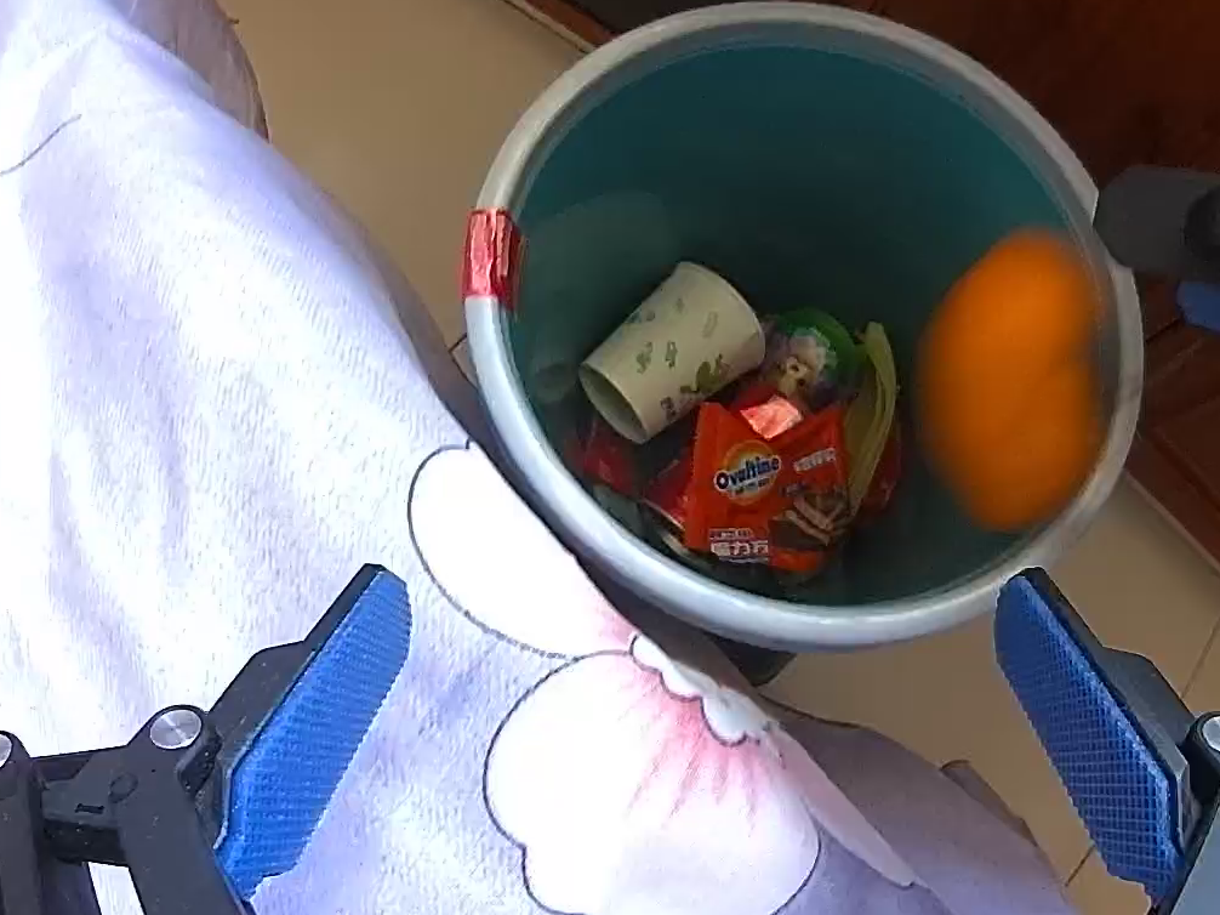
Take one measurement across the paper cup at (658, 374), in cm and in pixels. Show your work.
Physical size ~ 9.6 cm
Endpoints: (608, 425), (739, 294)
Apparent size = sqrt((739 - 608)**2 + (425 - 294)**2) = 185 px
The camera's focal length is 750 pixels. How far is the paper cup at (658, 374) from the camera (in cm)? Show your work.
Distance from the camera = focal length * physical size / apparent size = 750 * 9.6 / 185 = 38.9 cm
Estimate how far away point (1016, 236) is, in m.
0.290
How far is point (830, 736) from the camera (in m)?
0.292
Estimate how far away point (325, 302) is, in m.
0.167
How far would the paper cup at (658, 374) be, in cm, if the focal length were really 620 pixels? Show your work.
Distance from the camera = focal length * physical size / apparent size = 620 * 9.6 / 185 = 32.2 cm
